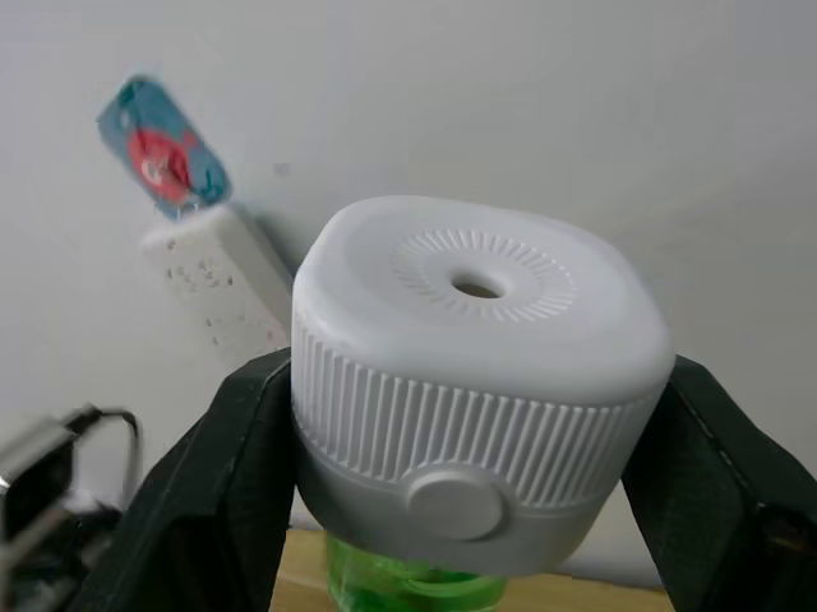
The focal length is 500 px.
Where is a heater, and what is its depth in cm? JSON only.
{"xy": [471, 370], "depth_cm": 6.0}
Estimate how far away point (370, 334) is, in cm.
6.2
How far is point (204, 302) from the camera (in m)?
0.33
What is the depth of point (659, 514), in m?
0.07
